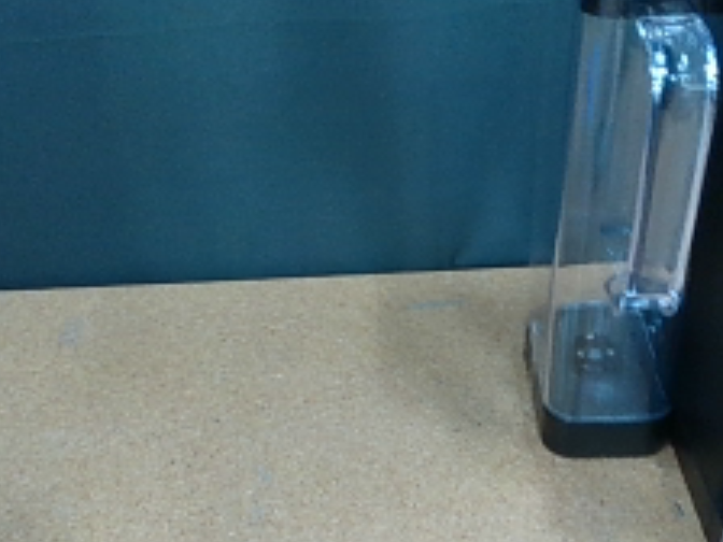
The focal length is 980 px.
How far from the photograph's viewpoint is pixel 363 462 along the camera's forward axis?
60.2 cm

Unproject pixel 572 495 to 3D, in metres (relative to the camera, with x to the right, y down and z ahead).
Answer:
(0.124, 0.132, 0.573)

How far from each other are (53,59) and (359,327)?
11.03 inches

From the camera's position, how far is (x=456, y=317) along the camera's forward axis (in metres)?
0.72

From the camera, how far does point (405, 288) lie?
752 mm

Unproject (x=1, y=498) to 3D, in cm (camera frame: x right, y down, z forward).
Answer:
(-21.3, 13.5, 59.2)

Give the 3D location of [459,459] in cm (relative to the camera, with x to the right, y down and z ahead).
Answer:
(6.0, 11.6, 60.1)

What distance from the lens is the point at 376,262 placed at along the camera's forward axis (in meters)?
0.78

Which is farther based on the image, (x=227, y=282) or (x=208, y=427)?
(x=227, y=282)

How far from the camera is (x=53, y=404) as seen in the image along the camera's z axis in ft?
2.16

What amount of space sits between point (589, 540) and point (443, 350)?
186 mm

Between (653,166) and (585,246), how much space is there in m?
0.09

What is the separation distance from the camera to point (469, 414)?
63.4 cm

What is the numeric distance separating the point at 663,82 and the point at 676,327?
0.598 feet

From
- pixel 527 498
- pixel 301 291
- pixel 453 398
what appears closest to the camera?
pixel 527 498

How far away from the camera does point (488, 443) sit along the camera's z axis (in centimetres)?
61.1

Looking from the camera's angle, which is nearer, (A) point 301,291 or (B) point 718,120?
(B) point 718,120

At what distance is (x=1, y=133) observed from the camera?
0.72 metres

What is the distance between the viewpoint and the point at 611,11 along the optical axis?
1.438 feet

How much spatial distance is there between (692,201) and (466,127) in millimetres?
297

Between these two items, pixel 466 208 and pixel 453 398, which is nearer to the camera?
pixel 453 398

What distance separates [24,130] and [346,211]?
23.7 cm

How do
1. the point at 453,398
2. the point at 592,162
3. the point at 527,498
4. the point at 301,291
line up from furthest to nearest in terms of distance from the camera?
the point at 301,291 → the point at 453,398 → the point at 527,498 → the point at 592,162
